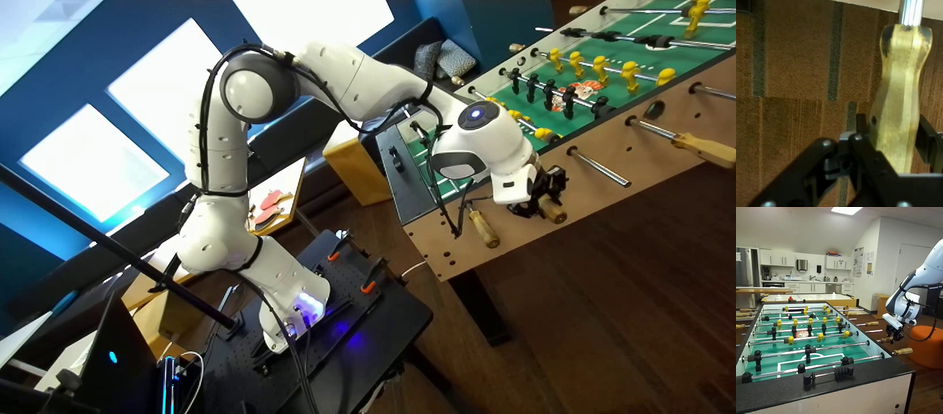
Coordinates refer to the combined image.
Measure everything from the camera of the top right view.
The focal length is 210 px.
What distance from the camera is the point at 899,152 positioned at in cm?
14.4

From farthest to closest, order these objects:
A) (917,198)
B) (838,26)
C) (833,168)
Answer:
(838,26), (833,168), (917,198)

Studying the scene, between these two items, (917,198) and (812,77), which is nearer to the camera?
(917,198)

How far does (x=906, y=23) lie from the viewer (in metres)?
0.14

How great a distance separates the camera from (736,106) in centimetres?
90.8

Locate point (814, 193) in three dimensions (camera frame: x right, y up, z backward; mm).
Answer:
(-12, -43, -101)

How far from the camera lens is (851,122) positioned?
1010 mm

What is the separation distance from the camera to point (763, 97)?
92.1cm

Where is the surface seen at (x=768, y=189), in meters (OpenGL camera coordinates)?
(-0.029, -0.035, -0.087)

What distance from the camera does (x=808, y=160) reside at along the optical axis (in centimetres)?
10.4

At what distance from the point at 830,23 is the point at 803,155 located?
893mm

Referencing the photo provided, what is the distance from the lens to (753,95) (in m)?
0.91

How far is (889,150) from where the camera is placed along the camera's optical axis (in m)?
0.14

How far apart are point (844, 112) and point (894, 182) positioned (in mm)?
921

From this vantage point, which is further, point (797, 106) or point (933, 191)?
point (797, 106)

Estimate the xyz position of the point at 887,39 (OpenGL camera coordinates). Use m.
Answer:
(0.032, 0.043, -0.139)

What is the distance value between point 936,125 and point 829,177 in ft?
3.48

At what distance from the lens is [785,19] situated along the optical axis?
2.903 ft

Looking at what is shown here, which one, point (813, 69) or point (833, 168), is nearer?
point (833, 168)

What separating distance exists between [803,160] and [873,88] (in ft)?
3.06

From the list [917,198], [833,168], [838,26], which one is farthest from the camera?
[838,26]

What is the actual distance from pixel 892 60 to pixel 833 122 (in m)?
0.86

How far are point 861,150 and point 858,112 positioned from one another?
2.987 ft
